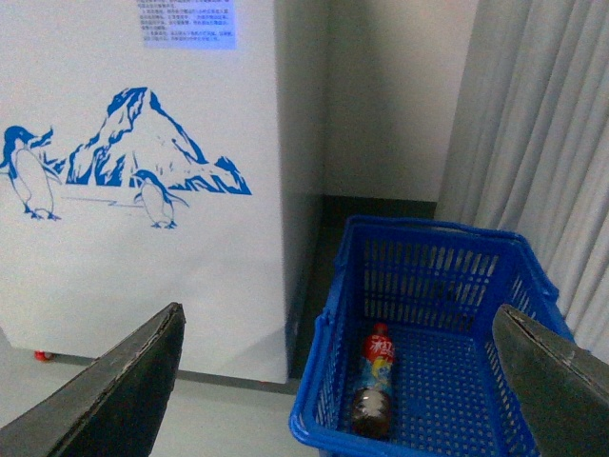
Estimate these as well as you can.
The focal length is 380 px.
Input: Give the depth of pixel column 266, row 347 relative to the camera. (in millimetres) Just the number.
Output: 632
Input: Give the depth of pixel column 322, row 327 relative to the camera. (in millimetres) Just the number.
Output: 510
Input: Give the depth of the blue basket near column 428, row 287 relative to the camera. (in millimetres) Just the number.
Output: 756
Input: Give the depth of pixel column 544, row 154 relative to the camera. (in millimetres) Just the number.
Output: 546
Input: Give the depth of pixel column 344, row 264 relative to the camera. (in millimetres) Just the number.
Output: 636
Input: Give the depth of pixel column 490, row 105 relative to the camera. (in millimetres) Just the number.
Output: 791
